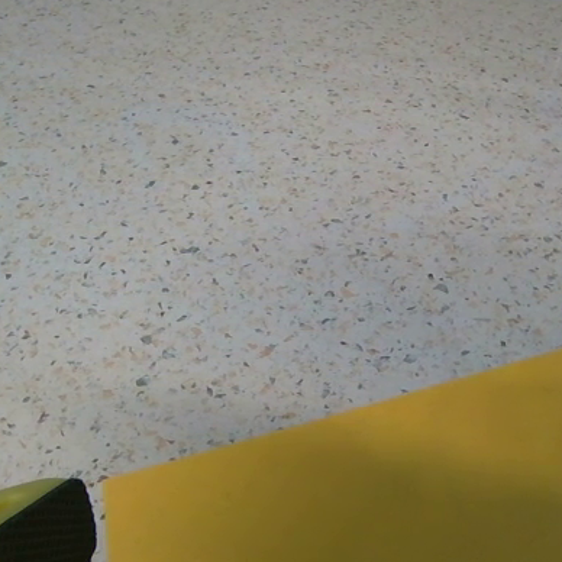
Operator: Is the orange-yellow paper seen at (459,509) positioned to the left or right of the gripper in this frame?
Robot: Right.
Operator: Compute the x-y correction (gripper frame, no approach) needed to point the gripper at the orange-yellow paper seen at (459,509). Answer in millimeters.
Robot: Right 30 mm, then down 58 mm.
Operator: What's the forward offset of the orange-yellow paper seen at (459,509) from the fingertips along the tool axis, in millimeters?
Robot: 54 mm.
